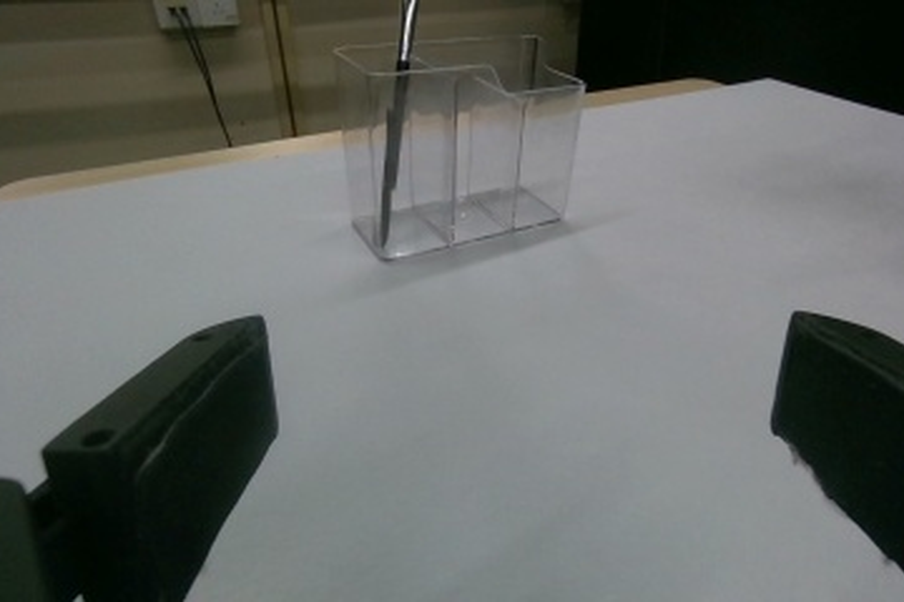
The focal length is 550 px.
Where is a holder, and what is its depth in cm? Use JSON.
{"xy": [490, 111], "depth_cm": 28.0}
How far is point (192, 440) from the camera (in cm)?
6.6
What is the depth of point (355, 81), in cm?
25.9
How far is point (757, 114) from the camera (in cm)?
55.4
